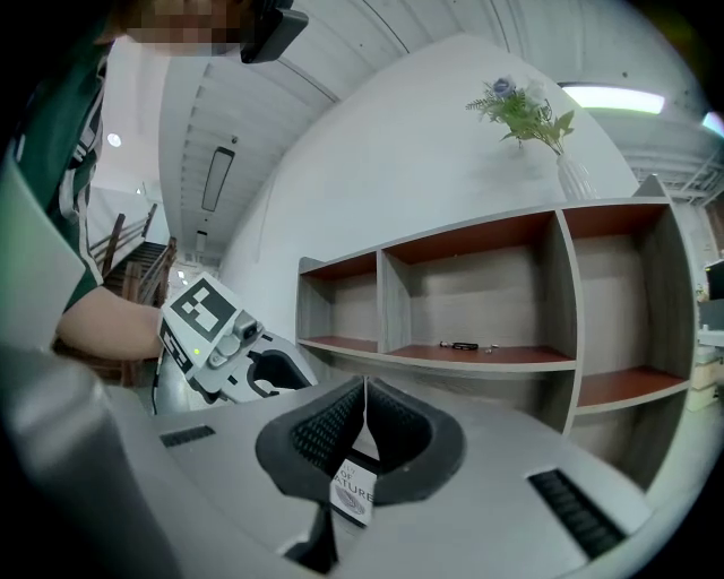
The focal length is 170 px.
**Question:** Tell me the distance from the viewpoint to the spot at pixel (511, 240).
a: 36 cm
b: 68 cm
c: 19 cm
**Answer:** a

**Question:** Tell me the distance from the viewpoint to the spot at pixel (501, 365).
a: 26 cm
b: 18 cm
**Answer:** a

**Question:** Tell me the distance from the viewpoint to the spot at pixel (429, 387).
a: 25 cm
b: 52 cm
**Answer:** b

**Question:** Tell me the distance from the viewpoint to the spot at pixel (274, 290).
a: 141 cm
b: 73 cm
**Answer:** a

**Question:** Tell me the distance from the viewpoint to the spot at pixel (422, 233).
a: 172 cm
b: 40 cm
c: 83 cm
d: 19 cm
**Answer:** b

**Question:** Tell me the distance from the viewpoint to the spot at pixel (337, 179).
a: 101 cm
b: 159 cm
**Answer:** a

**Question:** what depth is the spot at pixel (413, 207) at
a: 38 cm
b: 63 cm
**Answer:** b

